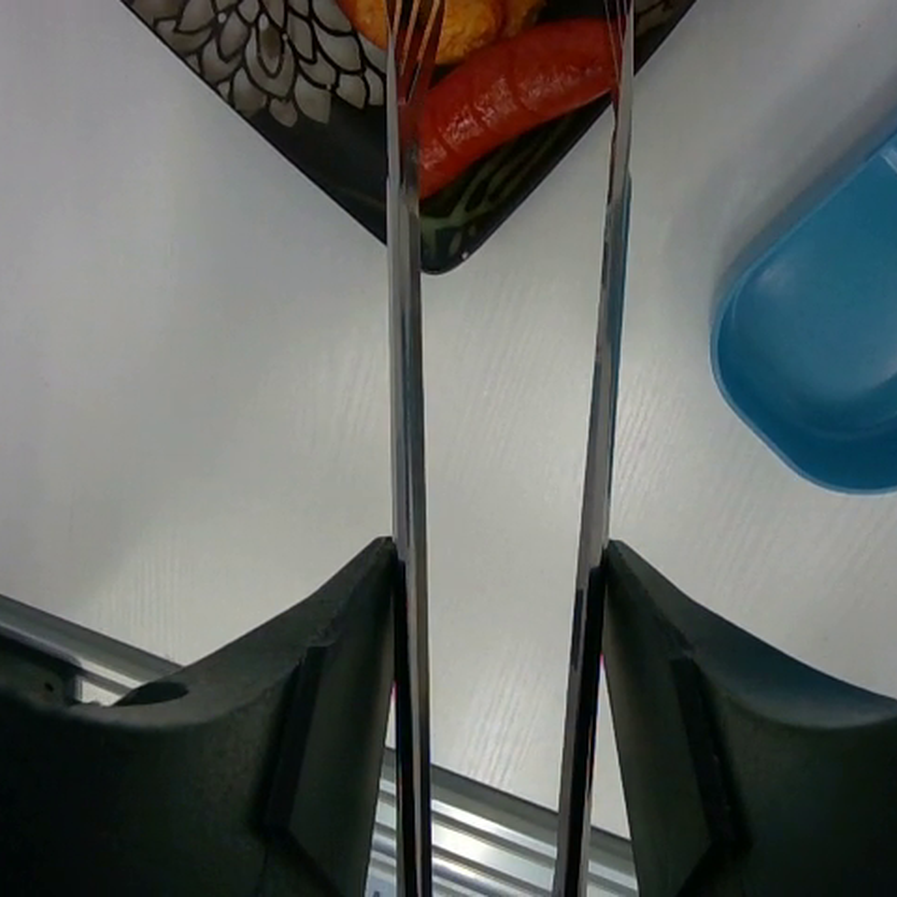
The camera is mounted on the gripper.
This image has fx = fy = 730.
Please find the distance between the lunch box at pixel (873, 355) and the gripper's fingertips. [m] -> About 0.204 meters.
